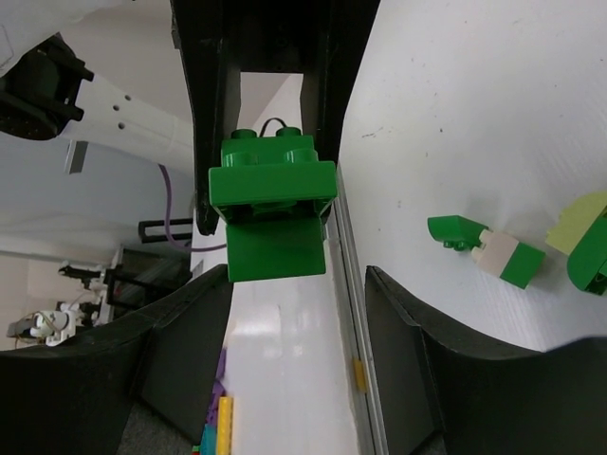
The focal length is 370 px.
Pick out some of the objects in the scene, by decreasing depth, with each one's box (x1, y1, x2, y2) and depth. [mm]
- yellow toy block: [216, 396, 233, 455], 674 mm
- green and white block: [471, 229, 545, 289], 279 mm
- yellow toy block: [545, 191, 607, 256], 250 mm

